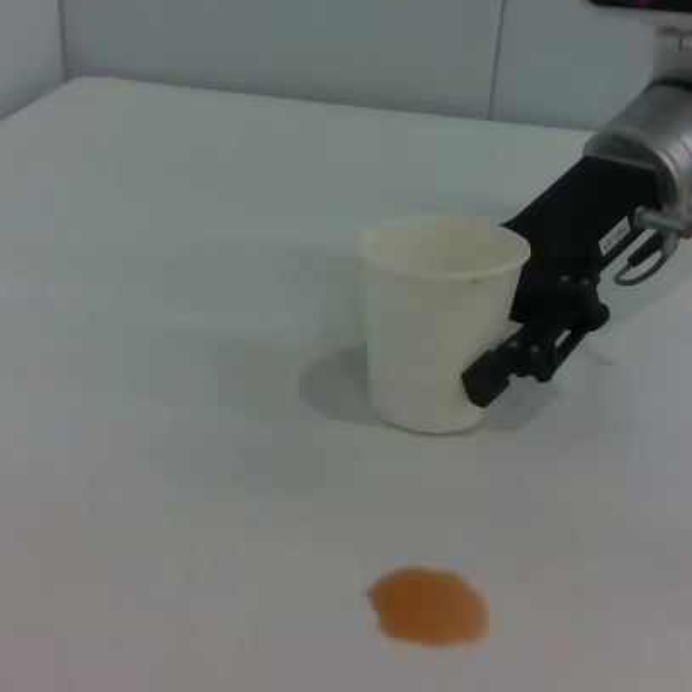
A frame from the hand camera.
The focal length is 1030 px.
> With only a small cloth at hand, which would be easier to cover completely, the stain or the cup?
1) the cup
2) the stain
2) the stain
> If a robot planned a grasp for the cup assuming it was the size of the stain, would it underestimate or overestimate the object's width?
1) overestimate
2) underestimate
2) underestimate
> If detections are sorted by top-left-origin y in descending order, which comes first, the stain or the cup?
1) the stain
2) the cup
1) the stain
